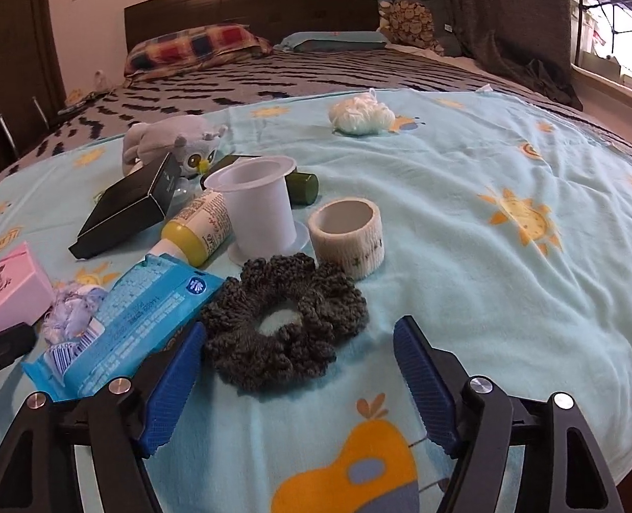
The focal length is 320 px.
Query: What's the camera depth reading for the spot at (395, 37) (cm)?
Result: about 144.7 cm
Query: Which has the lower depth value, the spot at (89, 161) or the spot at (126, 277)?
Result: the spot at (126, 277)
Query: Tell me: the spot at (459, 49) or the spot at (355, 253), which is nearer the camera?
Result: the spot at (355, 253)
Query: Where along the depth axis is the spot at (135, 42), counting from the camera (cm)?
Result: about 125.1 cm
